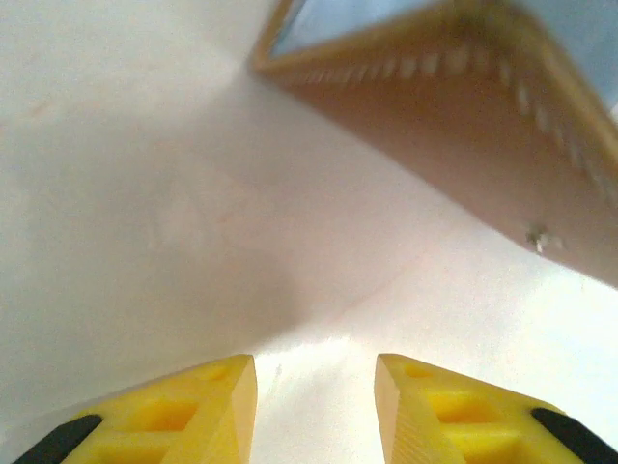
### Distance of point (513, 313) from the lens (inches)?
It's roughly 6.0 in from the lens.

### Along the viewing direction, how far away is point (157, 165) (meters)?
I'd say 0.084 m.

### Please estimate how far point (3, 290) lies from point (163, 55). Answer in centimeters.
Approximately 5.8 cm.

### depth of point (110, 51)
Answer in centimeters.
Roughly 7.6 cm from the viewpoint.

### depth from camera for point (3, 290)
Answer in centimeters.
Around 7.4 cm.

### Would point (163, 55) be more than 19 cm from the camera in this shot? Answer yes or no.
no

